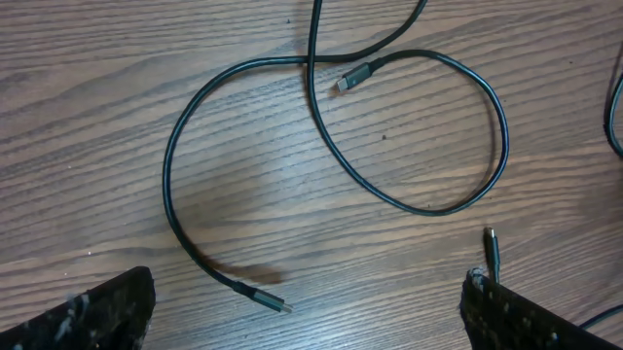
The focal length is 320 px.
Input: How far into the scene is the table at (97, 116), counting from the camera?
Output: 20.9 centimeters.
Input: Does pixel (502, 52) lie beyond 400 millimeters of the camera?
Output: nope
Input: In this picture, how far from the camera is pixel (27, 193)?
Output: Pixel (27, 193) sits about 20.3 centimeters away.
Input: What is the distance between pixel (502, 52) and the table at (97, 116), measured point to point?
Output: Approximately 31.6 centimeters.
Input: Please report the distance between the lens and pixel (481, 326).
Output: 8.6 centimeters.
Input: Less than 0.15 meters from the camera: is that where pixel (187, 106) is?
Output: nope
